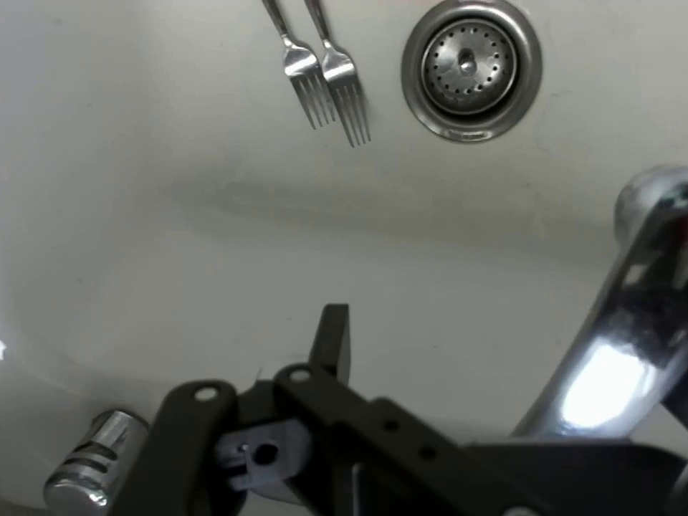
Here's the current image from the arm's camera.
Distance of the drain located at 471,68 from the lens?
About 0.443 m.
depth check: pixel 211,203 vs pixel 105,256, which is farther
Pixel 211,203.
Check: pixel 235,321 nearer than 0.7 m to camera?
Yep.
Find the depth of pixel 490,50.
About 0.436 m.
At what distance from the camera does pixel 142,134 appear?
About 0.448 m.
